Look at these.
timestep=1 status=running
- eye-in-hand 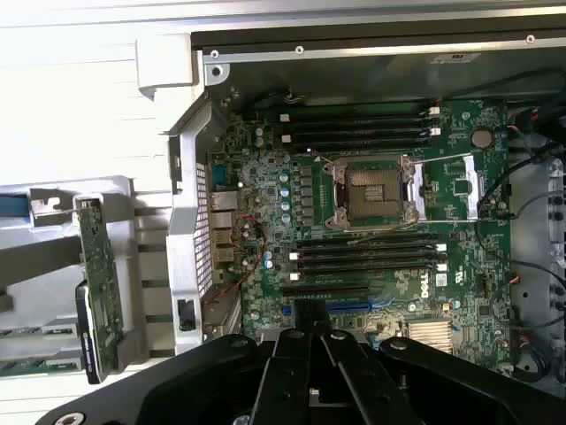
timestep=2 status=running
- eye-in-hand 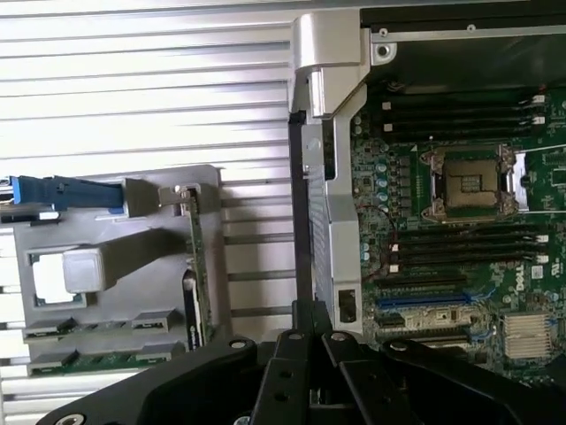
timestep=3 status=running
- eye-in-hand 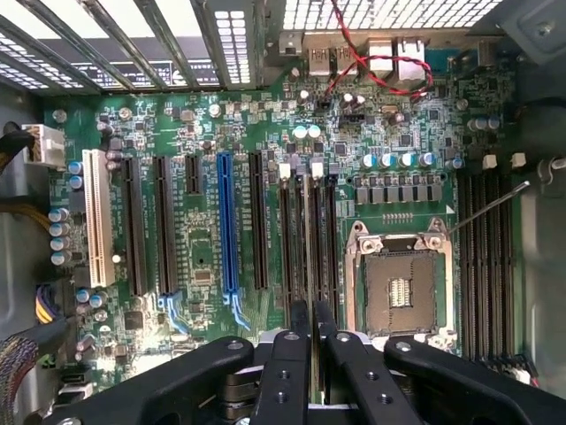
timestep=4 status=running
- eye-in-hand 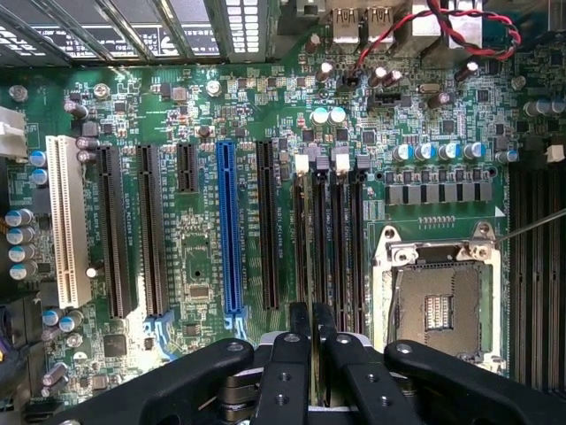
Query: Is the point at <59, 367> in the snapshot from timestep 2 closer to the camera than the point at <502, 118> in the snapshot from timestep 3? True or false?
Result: false
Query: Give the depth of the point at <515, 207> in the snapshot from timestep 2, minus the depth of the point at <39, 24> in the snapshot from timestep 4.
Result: 16.4cm
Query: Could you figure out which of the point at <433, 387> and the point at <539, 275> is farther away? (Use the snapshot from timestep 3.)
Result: the point at <539, 275>
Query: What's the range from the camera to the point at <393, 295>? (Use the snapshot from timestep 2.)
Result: around 35.8cm
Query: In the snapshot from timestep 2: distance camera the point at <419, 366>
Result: around 9.4cm
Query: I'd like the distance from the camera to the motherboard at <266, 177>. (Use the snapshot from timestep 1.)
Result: around 36.0cm
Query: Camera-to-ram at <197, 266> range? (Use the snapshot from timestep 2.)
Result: around 29.2cm
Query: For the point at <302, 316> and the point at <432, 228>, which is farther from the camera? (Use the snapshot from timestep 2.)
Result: the point at <432, 228>
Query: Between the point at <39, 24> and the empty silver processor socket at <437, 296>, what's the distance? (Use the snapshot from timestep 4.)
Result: around 26.4cm
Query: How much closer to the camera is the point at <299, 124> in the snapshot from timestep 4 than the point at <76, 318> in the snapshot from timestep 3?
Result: 3.8cm
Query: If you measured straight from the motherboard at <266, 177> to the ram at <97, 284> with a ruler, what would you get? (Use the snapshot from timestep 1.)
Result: around 18.7cm
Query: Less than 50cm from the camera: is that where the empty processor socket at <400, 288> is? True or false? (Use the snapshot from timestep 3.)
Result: true
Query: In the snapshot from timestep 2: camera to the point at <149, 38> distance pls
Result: around 36.8cm
